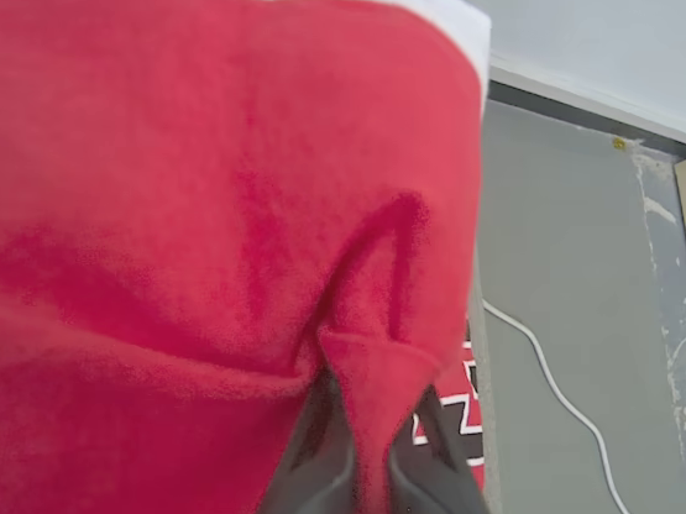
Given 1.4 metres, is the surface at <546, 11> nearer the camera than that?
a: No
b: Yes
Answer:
b
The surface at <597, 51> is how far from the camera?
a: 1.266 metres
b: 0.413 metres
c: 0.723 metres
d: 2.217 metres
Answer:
c
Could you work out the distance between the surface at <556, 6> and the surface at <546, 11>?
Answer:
0.011 metres.
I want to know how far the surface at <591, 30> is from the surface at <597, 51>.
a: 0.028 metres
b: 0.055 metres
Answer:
b
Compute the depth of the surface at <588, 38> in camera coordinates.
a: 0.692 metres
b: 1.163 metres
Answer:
a
